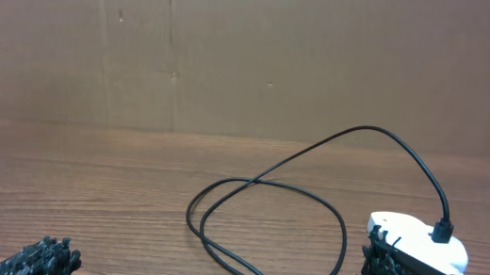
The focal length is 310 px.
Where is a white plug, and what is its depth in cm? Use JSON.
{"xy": [444, 257], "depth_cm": 27.3}
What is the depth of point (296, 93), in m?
0.593
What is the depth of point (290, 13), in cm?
53.8
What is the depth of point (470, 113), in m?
0.563
